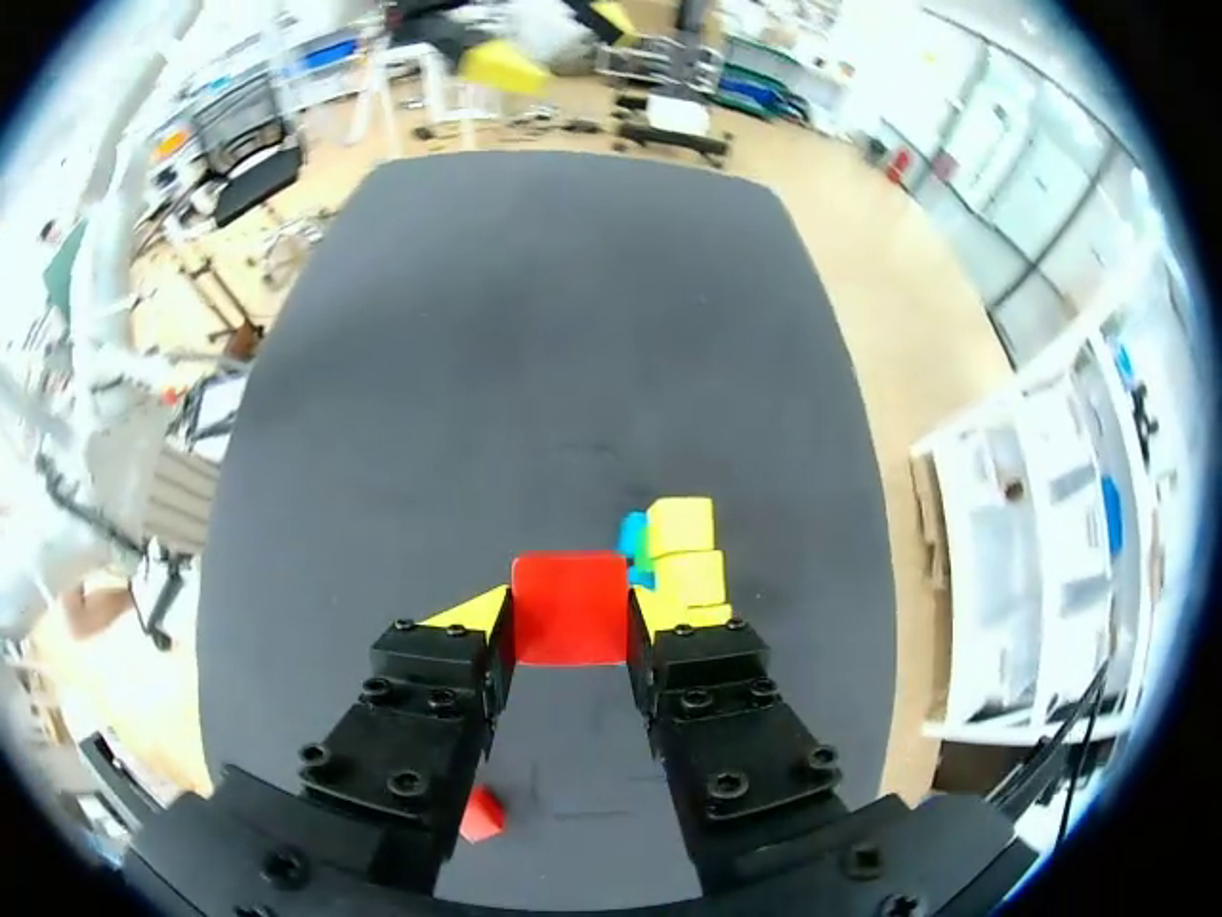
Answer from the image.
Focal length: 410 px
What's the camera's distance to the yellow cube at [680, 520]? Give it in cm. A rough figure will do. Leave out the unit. 22
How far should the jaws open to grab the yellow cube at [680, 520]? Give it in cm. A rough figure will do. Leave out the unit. 4
